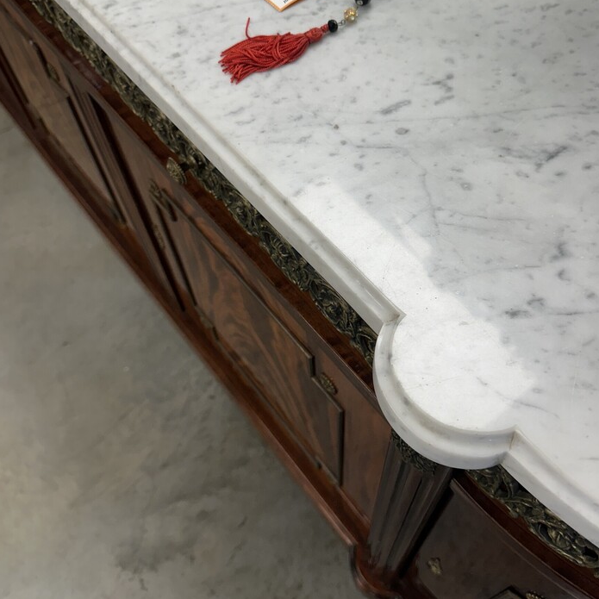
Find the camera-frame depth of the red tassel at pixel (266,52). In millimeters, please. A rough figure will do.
Approximately 666 millimeters.
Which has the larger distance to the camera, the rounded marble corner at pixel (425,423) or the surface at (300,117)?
The surface at (300,117).
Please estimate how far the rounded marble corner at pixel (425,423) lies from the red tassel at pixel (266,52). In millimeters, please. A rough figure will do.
Approximately 285 millimeters.
